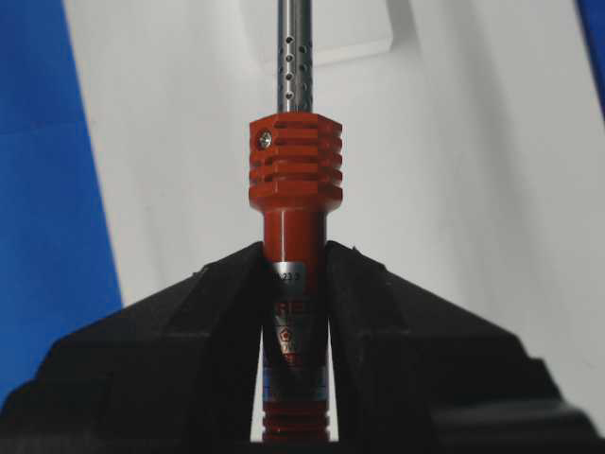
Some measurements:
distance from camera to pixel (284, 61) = 15.8 cm
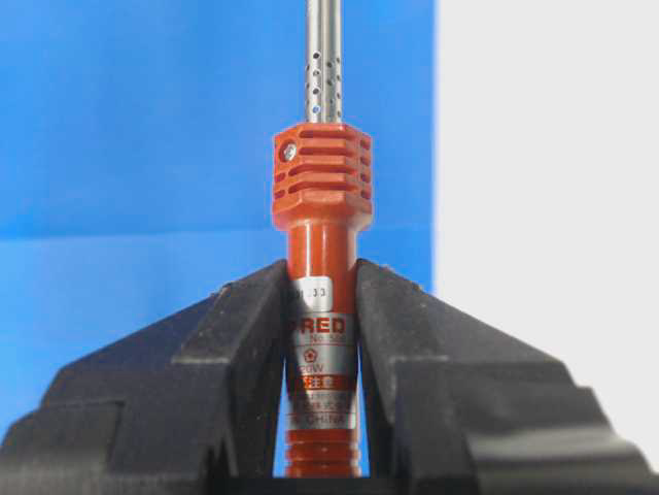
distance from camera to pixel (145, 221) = 27.5 cm
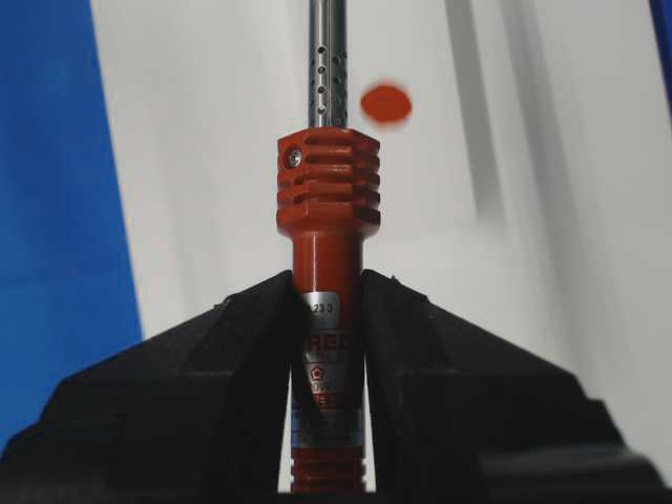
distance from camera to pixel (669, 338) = 27.0 cm
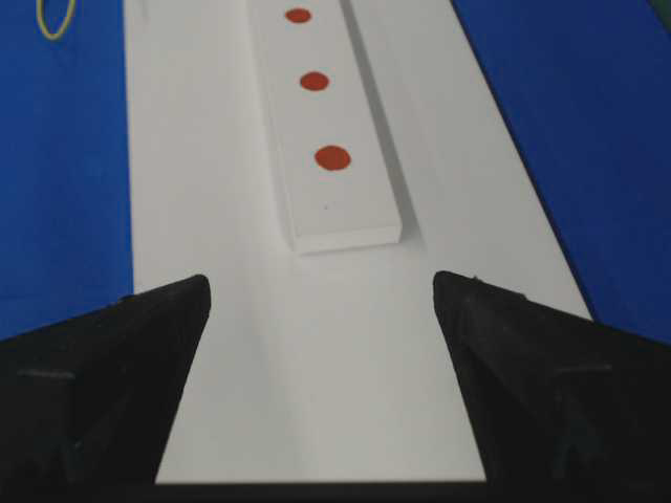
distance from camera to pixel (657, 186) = 38.2 cm
